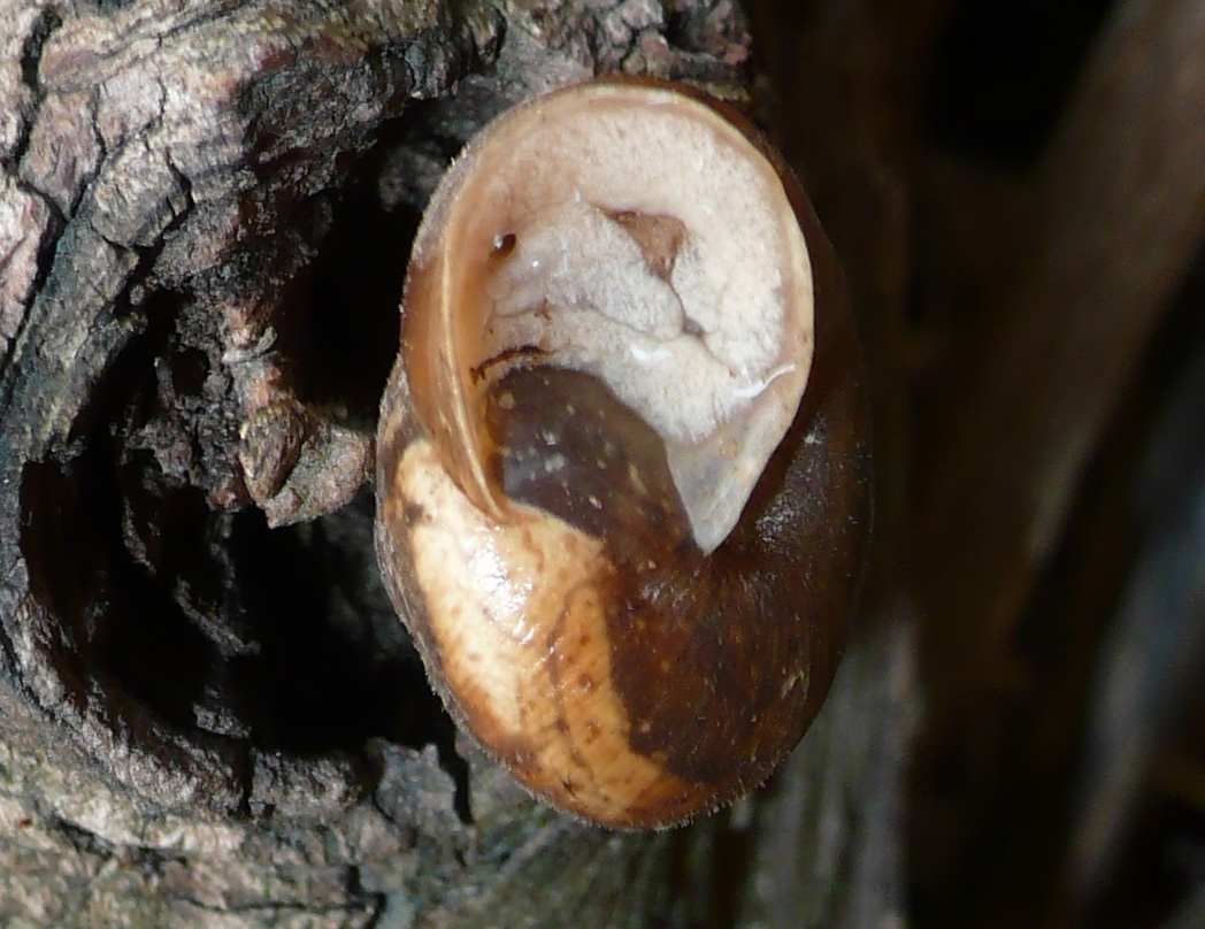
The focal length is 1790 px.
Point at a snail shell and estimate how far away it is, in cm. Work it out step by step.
Location: (624, 454)
Edges: (606, 81), (643, 822)
Apparent span = sqrt((643 - 606)**2 + (822 - 81)**2) = 742 px
Real span ~ 2.3 cm
Depth = focal length * real span / apparent span = 1790 * 2.3 / 742 = 5.5 cm
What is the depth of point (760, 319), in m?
0.06
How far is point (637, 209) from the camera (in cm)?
5.6
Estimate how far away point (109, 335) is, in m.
0.06
